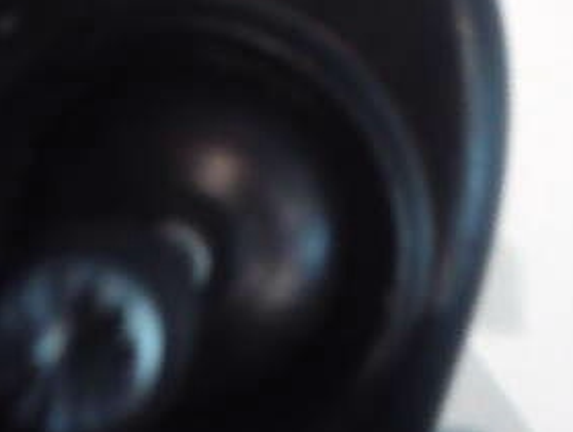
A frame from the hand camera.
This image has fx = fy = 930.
Ranking the point at (x=344, y=363) and the point at (x=567, y=332) by distance from the camera, which comes out farther?
point at (x=567, y=332)

Please report the distance between the lens and the point at (x=208, y=391). Measure in centimetres. Leave out the unit.
6.7

Between the point at (x=405, y=145) and the point at (x=208, y=391), what's the distance (centimetres)? Leave out the unit.
2.2

camera to the point at (x=259, y=430) distance pls
Measure in centimetres. Leave out the unit.
6.7

Roughly how far is the point at (x=329, y=110) from the point at (x=259, y=430) in the actual scene (centimetres)? Leave out the unit.
2.3

